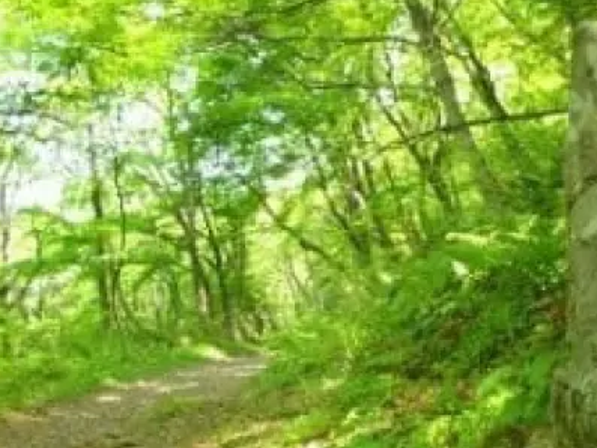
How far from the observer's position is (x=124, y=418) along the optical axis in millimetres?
9245

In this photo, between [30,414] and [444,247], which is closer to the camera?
[444,247]

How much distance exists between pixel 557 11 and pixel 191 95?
9.44 metres

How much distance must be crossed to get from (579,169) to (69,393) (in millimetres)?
9193

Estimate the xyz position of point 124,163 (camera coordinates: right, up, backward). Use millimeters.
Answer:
(-3327, 1165, -18758)

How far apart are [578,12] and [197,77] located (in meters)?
9.01

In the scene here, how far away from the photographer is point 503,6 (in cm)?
850

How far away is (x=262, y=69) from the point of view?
38.0 feet

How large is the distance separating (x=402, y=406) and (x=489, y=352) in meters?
0.59

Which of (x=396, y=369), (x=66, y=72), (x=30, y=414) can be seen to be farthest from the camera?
(x=66, y=72)

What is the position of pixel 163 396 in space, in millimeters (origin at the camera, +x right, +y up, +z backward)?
(-1451, -1854, -10499)

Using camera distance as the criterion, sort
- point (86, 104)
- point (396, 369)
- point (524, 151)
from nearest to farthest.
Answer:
point (396, 369) → point (524, 151) → point (86, 104)

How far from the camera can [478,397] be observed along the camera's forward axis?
4420 millimetres

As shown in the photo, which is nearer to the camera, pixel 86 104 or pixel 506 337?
pixel 506 337

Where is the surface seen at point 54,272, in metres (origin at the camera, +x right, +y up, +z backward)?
(-4.57, -0.92, -18.53)

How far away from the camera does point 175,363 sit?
16.0 meters

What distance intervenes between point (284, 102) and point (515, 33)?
4.86 m

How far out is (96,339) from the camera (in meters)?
16.9

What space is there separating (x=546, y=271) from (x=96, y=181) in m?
14.3

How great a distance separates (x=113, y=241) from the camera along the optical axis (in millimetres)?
20228

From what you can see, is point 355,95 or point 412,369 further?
point 355,95

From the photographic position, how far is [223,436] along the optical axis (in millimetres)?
6880

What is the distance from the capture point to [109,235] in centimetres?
1876
